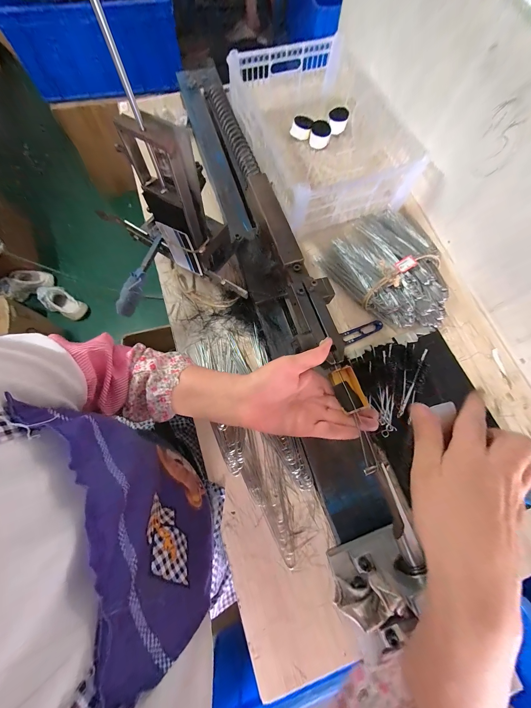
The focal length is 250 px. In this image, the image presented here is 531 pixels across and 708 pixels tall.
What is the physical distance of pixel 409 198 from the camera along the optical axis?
1.793ft

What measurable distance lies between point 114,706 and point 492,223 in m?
0.71

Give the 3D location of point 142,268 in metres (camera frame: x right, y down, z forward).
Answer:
(-0.202, -0.140, 0.411)

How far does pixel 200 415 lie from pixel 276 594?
0.971 ft

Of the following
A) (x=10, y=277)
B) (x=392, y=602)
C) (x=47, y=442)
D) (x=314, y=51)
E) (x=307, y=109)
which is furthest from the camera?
(x=10, y=277)

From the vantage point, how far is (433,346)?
1.502 feet

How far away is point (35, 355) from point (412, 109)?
0.78 metres

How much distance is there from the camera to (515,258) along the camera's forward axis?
0.44 m

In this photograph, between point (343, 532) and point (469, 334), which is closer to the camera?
point (343, 532)

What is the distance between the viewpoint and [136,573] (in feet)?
0.61

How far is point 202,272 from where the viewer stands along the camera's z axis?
41.1cm

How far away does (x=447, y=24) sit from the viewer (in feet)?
1.34

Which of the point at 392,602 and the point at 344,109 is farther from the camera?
the point at 344,109

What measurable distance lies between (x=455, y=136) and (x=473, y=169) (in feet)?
0.24

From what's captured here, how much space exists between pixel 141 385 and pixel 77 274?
49.25 inches

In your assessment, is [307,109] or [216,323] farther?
[307,109]

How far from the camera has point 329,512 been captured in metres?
0.36

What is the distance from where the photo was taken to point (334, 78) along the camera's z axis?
58.4 centimetres

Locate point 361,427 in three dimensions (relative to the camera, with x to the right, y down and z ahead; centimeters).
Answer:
(11.1, 8.4, 28.8)

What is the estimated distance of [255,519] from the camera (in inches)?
15.12

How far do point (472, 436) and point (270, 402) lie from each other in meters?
0.18

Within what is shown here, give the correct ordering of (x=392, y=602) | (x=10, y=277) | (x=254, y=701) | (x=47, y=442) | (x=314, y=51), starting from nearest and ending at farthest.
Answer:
(x=47, y=442), (x=392, y=602), (x=254, y=701), (x=314, y=51), (x=10, y=277)

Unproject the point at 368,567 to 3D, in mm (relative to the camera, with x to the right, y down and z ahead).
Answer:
(115, 238, 279)
